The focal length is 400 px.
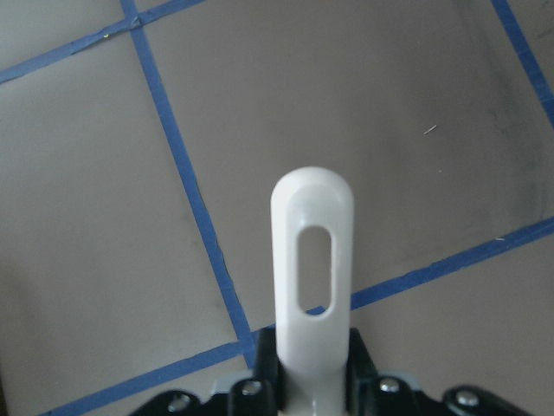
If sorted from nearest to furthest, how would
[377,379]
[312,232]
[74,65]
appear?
[377,379] < [312,232] < [74,65]

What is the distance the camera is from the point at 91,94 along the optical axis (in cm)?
28.6

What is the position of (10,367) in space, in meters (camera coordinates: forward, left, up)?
(0.271, 0.181, -0.107)

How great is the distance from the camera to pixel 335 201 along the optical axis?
127 mm

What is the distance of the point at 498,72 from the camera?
10.63 inches

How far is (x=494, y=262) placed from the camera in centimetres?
25.8

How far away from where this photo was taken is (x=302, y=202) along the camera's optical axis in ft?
0.411

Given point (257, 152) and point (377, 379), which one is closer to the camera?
point (377, 379)

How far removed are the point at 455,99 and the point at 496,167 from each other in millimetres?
53

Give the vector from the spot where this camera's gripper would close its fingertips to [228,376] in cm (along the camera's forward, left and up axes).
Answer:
(10.1, 4.4, -5.1)

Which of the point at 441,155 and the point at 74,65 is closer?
the point at 441,155

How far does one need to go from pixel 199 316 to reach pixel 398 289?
0.131 meters

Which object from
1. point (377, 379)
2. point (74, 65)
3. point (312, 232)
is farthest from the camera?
point (74, 65)

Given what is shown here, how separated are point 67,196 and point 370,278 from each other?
0.705 feet

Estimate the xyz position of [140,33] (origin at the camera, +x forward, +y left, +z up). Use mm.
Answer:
(289, 99, 127)

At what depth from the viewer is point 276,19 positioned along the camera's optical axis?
0.930 ft

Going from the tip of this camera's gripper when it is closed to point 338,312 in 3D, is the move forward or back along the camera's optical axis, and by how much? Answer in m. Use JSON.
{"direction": "back", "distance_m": 0.027}

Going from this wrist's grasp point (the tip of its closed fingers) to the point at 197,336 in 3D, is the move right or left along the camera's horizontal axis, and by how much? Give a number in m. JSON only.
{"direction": "left", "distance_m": 0.065}

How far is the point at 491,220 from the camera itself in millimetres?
260

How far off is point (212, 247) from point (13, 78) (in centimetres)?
19.3

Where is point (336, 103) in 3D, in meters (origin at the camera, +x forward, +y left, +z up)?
(0.274, -0.040, 0.072)

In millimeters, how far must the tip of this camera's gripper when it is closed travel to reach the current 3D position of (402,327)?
119

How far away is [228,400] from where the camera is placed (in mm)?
109

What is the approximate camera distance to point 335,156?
0.888 ft

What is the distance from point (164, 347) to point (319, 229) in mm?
129

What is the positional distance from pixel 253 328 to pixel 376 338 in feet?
0.261

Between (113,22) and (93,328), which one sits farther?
(113,22)
